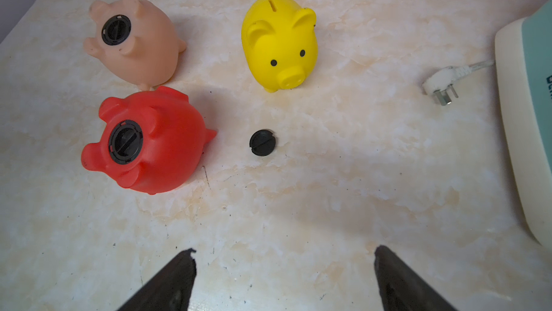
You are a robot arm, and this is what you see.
**Question:** Trimming the image upward from its lower edge, which of the peach-pink pig at (147,60) or the red pig at (179,148) is the first to be trimmed off?
[1] the peach-pink pig [2] the red pig
**Answer:** 2

**Question:** For a person standing opposite the camera and facing it, which side of the yellow pig at (280,32) is the red pig at (179,148) on from their point of view, left or right?
[1] left [2] right
**Answer:** 2

**Question:** To put the red pig at (179,148) at the image centre by turning the camera, should the camera turn right or left?
[1] right [2] left
**Answer:** 2

**Question:** Which direction, left or right from the camera's perspective, does the yellow pig at (280,32) travel if someone pushes it directly away from the peach-pink pig at (147,60)?
[1] right [2] left
**Answer:** 1

